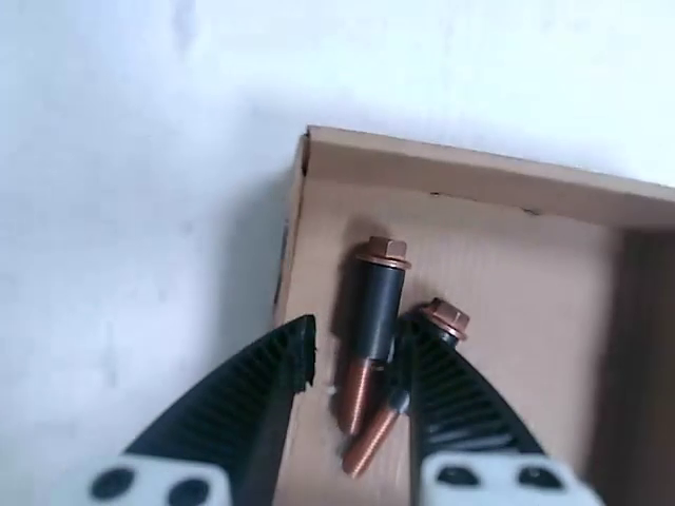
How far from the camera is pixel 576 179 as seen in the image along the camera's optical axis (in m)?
0.139

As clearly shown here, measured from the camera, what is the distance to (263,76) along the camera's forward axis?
0.177m

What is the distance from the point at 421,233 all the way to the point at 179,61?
109 millimetres

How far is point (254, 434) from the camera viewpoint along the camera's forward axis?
0.088m

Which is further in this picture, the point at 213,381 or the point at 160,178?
the point at 160,178

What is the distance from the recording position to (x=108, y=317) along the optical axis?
0.176m

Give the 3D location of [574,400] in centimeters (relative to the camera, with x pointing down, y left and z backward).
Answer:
(6.1, -9.5, -19.1)

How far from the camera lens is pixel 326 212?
181 mm

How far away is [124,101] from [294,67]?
6.3 cm

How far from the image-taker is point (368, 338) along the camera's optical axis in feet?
0.558

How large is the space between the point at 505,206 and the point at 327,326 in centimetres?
8.3

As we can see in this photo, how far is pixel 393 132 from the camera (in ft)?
0.598

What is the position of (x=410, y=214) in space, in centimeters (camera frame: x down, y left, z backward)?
(-1.2, -3.0, -18.2)

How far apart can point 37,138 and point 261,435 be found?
145 millimetres

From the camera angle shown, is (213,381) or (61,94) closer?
(213,381)

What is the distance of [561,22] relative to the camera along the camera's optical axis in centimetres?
18.6

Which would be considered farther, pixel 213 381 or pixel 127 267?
pixel 127 267

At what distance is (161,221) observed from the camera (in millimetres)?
176

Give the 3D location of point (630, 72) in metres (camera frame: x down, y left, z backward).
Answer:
(-0.068, -0.116, -0.188)

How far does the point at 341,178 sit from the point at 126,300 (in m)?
0.091

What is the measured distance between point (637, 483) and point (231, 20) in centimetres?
23.2
